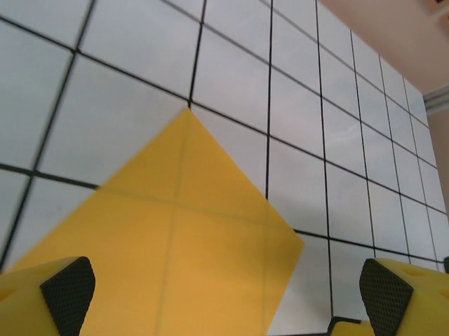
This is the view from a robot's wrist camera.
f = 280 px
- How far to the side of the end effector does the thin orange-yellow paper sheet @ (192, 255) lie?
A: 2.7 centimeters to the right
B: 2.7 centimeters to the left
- B
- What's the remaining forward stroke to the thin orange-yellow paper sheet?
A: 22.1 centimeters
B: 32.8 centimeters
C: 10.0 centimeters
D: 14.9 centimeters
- C
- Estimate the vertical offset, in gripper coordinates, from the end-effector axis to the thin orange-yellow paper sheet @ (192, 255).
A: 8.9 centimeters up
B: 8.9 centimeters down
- B
